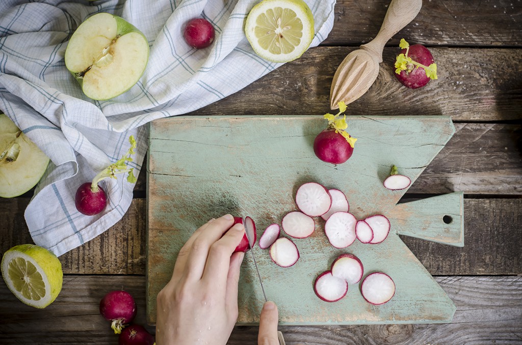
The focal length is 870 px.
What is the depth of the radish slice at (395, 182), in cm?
76.5
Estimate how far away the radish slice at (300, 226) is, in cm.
76.4
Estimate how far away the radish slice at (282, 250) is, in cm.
76.3
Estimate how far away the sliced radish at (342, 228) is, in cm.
76.2
